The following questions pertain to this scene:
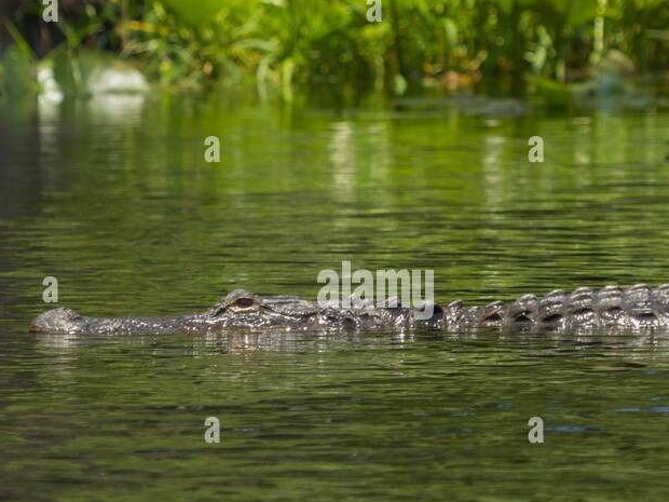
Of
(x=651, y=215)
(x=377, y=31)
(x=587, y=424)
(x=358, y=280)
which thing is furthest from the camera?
(x=377, y=31)

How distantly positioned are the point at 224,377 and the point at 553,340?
1215 mm

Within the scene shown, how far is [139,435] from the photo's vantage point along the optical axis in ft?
21.9

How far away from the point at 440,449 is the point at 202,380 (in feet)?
4.24

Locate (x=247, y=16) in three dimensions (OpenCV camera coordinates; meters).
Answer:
(-0.68, -1.84, 20.57)

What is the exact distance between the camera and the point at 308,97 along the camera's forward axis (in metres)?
19.6

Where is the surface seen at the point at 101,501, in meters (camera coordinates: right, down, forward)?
(-0.52, 0.56, 5.88)

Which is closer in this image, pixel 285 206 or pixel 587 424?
pixel 587 424

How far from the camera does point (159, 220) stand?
1183 centimetres

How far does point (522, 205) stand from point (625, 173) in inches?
63.8

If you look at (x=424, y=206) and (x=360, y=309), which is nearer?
(x=360, y=309)

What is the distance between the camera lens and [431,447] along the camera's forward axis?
650cm

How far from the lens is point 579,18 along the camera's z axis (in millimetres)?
19138

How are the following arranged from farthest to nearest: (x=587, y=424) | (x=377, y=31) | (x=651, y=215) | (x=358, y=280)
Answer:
(x=377, y=31) → (x=651, y=215) → (x=358, y=280) → (x=587, y=424)

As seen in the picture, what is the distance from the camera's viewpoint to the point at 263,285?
9624 millimetres

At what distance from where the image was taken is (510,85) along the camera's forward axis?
2010cm

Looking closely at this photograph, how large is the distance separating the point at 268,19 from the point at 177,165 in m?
6.38

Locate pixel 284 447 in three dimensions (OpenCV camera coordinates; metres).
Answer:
(-0.12, 0.49, 6.49)

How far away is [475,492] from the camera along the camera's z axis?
594 cm

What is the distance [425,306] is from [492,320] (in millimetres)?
240

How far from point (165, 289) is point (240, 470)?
11.1 ft

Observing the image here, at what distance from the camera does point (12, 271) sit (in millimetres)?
10141

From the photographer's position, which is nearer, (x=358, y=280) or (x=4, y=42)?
(x=358, y=280)
